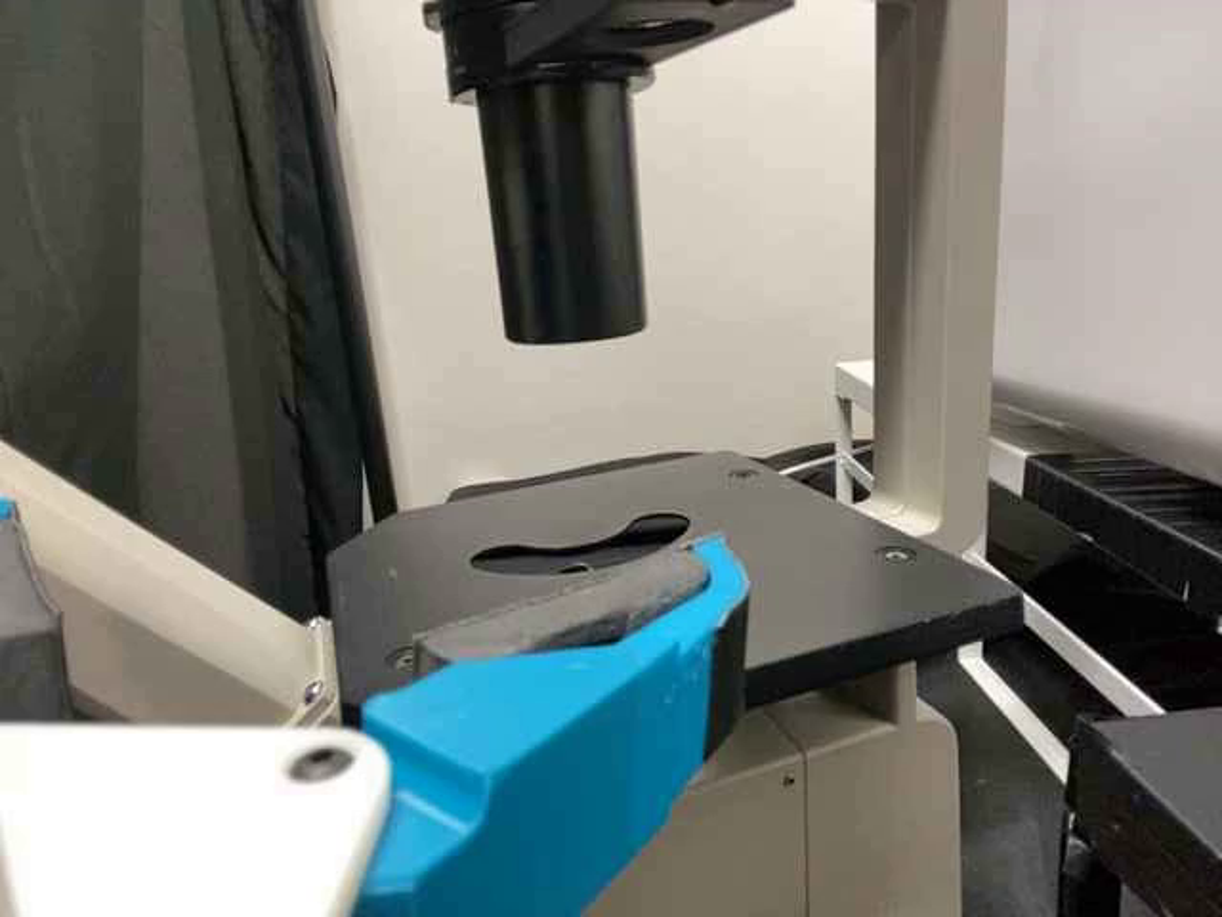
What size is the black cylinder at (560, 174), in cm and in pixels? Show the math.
Physical span ≈ 6.9 cm
Edges: (551, 81), (577, 341)
Span in the image = √((577 − 551)² + (341 − 81)²) = 261 px
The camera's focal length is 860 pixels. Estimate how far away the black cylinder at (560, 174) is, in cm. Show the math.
Distance from the camera = focal length × physical span / span in the image = 860 × 6.9 / 261 = 22.7 cm
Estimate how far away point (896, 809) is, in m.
0.30
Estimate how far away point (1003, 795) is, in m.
0.43
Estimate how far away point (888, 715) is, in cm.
29.2
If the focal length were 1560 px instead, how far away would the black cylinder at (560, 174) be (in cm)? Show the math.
Distance from the camera = focal length × physical span / span in the image = 1560 × 6.9 / 261 = 41.2 cm
